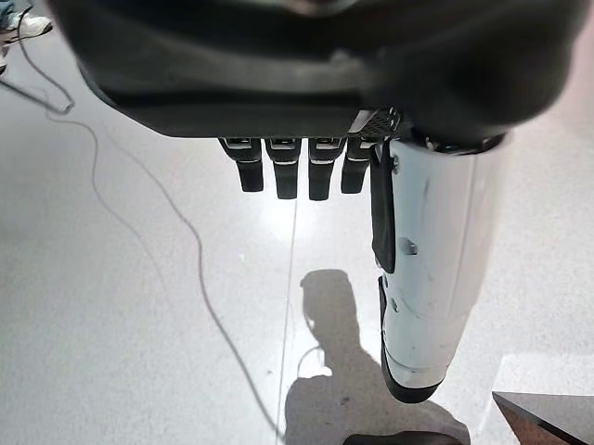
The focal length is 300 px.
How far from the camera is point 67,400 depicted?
55.8 centimetres

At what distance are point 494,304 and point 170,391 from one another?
0.59 metres

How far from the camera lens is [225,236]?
0.65 metres

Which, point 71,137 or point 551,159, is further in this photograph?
point 71,137

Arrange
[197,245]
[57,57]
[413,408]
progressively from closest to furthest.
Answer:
[413,408] < [197,245] < [57,57]

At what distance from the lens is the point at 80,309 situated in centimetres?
63.1

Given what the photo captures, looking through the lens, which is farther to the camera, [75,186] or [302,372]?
[75,186]

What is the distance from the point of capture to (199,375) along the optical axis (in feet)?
1.78

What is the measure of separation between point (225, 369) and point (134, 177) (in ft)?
1.70

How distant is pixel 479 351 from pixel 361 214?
315mm

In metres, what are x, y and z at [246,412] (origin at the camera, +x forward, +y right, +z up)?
(0.508, -0.096, -0.327)

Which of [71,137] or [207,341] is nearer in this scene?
[207,341]

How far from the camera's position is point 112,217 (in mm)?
714

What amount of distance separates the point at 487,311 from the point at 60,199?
3.220 ft

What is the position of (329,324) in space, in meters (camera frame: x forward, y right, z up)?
(0.550, 0.048, -0.195)

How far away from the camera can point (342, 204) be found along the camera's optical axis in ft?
2.12

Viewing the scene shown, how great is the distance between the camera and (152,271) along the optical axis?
0.64 metres

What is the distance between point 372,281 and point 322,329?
130mm

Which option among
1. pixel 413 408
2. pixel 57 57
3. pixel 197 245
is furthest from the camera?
pixel 57 57

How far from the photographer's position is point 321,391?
1.659 ft

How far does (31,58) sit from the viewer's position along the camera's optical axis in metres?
1.03

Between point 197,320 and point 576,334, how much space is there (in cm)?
65.9

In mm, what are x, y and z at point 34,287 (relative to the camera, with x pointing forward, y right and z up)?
(667, -594, -154)
